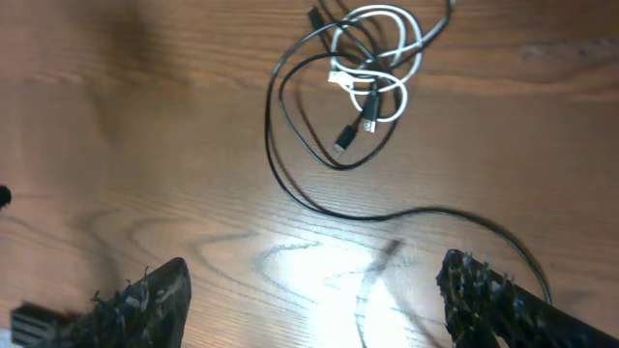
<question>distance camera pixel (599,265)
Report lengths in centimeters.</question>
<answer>29.7 cm.</answer>
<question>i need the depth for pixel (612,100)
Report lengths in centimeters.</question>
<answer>28.2 cm.</answer>
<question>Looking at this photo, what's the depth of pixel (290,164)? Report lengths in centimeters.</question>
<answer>37.9 cm.</answer>
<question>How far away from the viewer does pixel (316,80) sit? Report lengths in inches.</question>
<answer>14.1 in.</answer>
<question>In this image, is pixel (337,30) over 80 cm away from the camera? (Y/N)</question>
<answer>N.</answer>
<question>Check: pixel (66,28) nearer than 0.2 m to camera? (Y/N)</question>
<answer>N.</answer>
